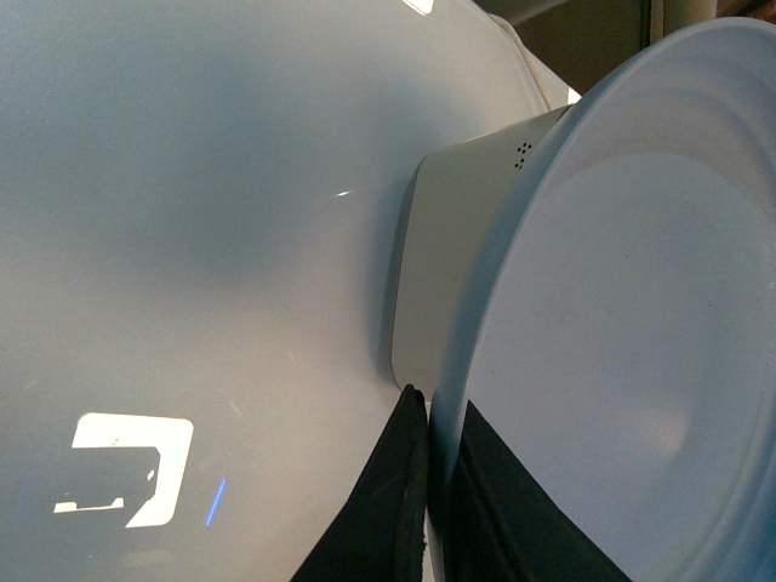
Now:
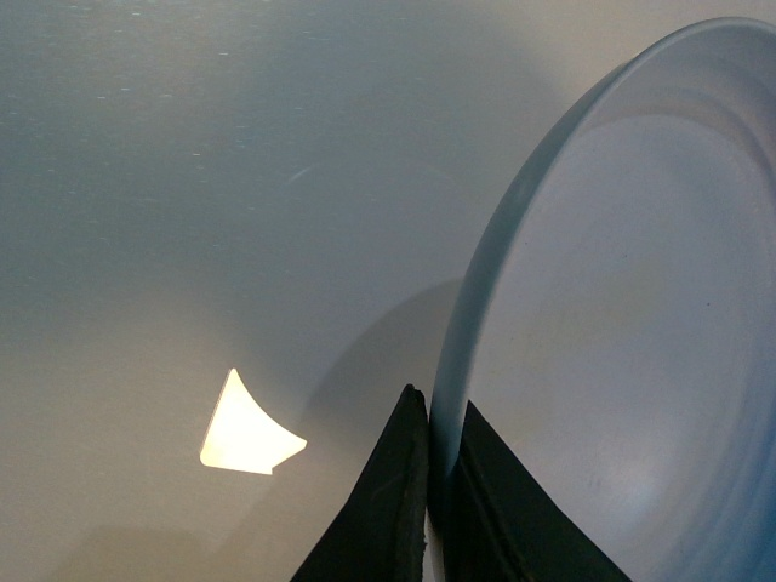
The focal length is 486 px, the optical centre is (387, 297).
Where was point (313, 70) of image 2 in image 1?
out of view
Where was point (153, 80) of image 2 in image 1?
out of view
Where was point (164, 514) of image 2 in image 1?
out of view
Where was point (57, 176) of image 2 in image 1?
out of view
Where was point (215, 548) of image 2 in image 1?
out of view
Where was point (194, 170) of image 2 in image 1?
out of view
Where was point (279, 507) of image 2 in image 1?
out of view
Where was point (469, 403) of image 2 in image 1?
on the gripper
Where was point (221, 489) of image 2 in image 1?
out of view
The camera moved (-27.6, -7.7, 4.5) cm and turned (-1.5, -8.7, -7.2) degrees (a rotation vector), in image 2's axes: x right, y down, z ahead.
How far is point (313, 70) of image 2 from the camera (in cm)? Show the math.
Match in image 1: out of view, so can't triangulate
Depth: about 18.7 cm
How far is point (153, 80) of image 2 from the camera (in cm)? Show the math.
Match in image 1: out of view, so can't triangulate
Depth: about 16.2 cm
